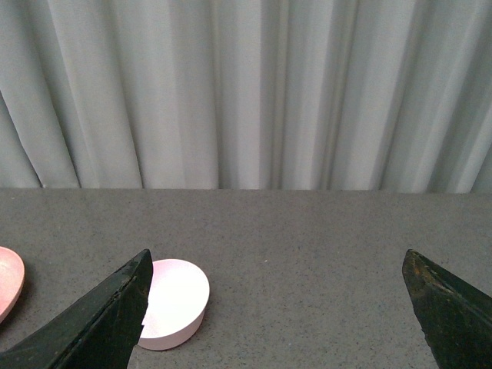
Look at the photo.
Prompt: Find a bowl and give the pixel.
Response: (175, 302)

